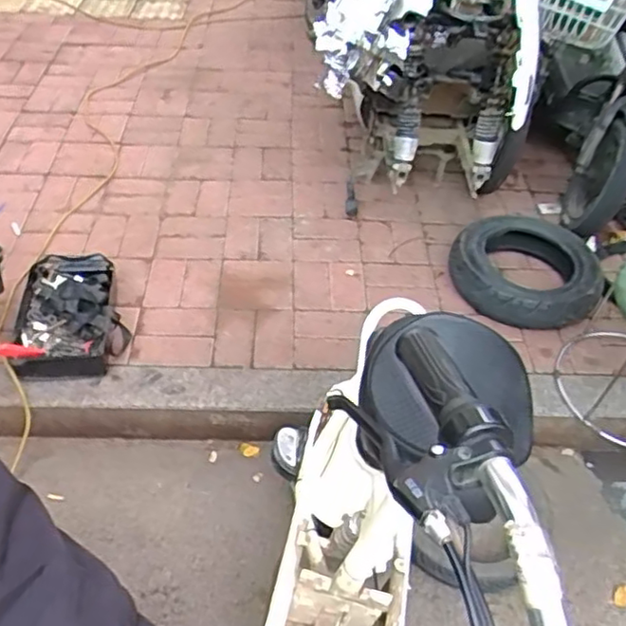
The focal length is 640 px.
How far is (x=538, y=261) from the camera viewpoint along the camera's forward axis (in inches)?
69.28

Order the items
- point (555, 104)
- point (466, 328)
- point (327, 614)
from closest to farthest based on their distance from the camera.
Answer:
point (466, 328), point (327, 614), point (555, 104)

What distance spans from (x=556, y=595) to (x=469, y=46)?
4.784ft

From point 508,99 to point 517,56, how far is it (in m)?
0.09

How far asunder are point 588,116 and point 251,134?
1088mm

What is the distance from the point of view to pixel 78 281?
1.59 meters

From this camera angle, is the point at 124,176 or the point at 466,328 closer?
the point at 466,328

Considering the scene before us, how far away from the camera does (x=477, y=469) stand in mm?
402

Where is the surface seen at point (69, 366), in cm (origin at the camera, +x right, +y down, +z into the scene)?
(-55.8, 12.3, 145.6)

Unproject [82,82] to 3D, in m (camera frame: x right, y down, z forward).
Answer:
(-0.852, -0.848, 2.346)

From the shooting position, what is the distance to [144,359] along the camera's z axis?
151.9cm

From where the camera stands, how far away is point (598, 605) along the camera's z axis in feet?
4.14

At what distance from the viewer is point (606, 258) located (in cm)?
182.4

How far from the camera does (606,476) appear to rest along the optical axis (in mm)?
1501

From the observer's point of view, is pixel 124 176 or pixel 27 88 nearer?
pixel 124 176

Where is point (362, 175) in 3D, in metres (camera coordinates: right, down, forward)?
(0.158, -0.434, 2.018)

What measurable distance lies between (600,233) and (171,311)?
1.23m

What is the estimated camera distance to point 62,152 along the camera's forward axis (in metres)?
2.06

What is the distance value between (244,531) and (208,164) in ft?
3.90

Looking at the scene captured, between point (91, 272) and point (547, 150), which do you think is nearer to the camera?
point (91, 272)

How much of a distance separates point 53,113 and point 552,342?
1.78m

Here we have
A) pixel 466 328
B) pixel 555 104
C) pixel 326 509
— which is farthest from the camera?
pixel 555 104

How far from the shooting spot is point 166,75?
2.39 m
